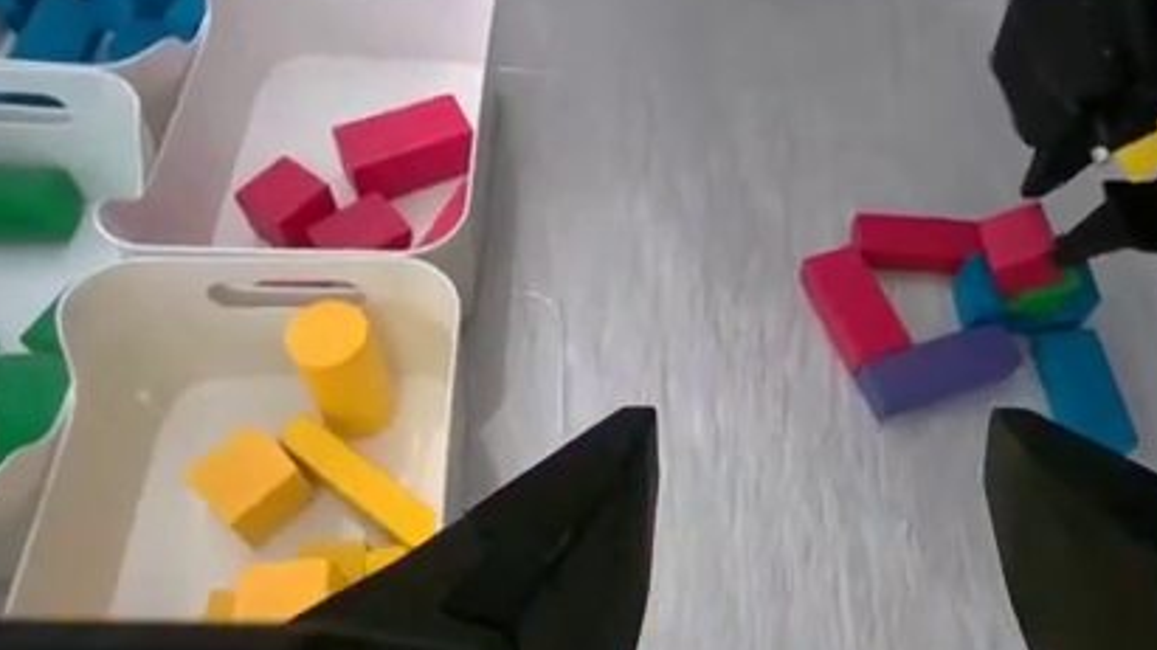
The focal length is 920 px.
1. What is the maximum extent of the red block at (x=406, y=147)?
about 0.062 m
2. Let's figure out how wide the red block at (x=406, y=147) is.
about 0.037 m
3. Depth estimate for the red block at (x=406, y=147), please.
about 0.432 m
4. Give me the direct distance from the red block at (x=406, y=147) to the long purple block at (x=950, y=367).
about 0.275 m
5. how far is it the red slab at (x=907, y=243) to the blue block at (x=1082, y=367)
about 0.101 m
